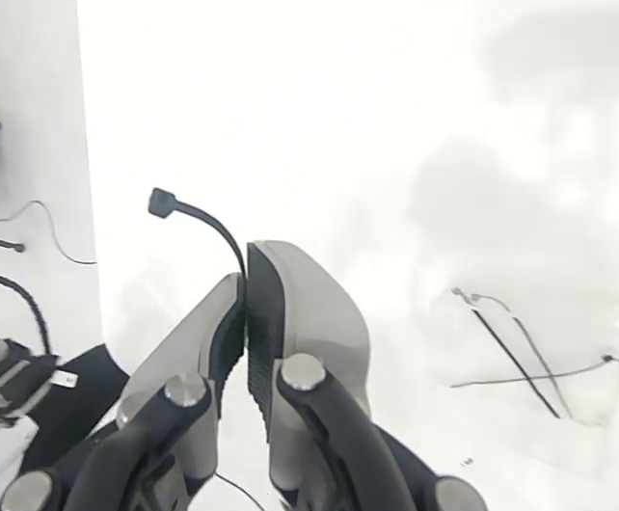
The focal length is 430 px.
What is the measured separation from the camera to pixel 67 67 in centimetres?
143.5

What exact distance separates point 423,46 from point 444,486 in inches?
10.01

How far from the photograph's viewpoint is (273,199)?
356mm

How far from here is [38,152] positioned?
1.71 metres

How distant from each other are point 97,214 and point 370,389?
0.38 meters

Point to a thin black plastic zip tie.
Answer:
(162, 203)

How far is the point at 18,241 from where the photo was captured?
2.07m

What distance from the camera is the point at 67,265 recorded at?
1.86 m

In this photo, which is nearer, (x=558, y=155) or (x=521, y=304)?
(x=558, y=155)

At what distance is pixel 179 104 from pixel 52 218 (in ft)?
5.86

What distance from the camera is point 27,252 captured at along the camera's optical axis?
81.07 inches

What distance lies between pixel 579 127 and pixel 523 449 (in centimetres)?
20.8

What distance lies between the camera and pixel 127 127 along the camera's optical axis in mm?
421

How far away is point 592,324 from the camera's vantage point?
0.880ft

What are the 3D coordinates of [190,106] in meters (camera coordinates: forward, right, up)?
(0.370, -0.108, 0.131)

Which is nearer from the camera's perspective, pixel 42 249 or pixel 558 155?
pixel 558 155

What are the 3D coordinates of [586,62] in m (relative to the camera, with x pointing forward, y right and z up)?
(0.235, 0.130, 0.092)

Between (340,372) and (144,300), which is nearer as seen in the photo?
(340,372)
